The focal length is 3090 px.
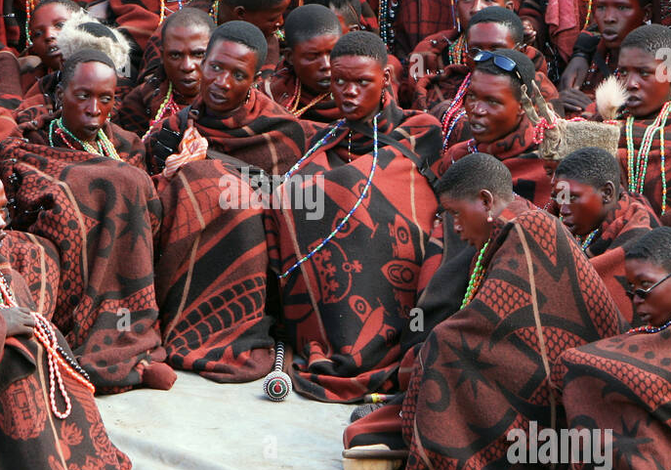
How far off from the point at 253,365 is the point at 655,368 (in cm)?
372

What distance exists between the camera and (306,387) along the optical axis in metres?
13.6

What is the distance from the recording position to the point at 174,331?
14.3 metres

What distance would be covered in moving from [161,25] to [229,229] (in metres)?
1.70

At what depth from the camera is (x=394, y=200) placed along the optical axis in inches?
575

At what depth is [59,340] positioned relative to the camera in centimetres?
1123

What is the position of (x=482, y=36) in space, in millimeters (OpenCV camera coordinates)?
(726, -977, 15246)

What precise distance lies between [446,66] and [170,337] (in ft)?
9.03

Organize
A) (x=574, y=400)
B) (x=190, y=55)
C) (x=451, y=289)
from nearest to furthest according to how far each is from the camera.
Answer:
(x=574, y=400) < (x=451, y=289) < (x=190, y=55)

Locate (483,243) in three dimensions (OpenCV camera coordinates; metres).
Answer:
(0.58, 0.03, 11.99)

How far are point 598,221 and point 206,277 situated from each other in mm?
2562

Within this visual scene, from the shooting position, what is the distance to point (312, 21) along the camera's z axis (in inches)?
609

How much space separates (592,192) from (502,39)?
9.82ft

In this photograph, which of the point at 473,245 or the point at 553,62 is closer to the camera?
the point at 473,245

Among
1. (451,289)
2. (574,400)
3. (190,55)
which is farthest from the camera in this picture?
(190,55)

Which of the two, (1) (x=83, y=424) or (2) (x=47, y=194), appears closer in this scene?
(1) (x=83, y=424)

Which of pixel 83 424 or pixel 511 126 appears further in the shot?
pixel 511 126

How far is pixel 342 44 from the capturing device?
14708 mm

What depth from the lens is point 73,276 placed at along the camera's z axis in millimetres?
13768

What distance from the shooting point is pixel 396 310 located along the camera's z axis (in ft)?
46.2

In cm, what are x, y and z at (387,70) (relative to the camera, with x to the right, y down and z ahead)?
(25, -80, 1508)

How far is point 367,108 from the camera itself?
48.8ft

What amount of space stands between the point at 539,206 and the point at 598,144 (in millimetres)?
407
